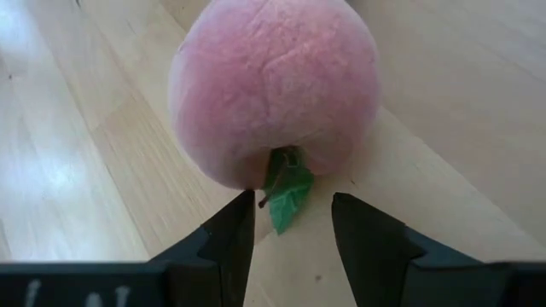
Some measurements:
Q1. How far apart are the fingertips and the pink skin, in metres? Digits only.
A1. 0.051

